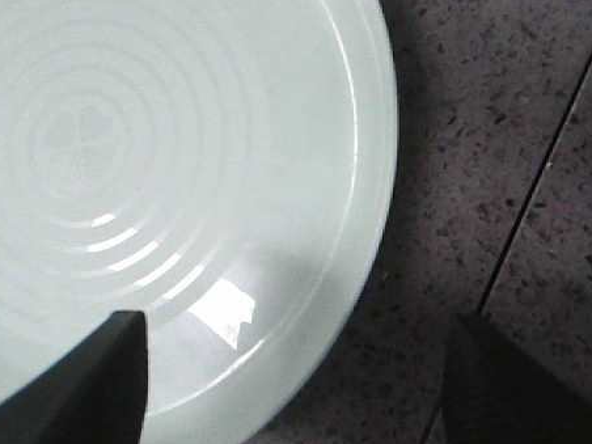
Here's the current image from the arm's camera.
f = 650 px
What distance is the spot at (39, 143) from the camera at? 20.0 centimetres
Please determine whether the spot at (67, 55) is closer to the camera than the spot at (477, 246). no
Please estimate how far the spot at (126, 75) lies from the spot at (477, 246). 11.5 centimetres
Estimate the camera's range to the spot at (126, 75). 19.6 centimetres
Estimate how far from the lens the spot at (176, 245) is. 18.8 centimetres
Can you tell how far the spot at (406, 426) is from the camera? 17.4 centimetres
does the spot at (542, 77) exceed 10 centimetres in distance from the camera yes
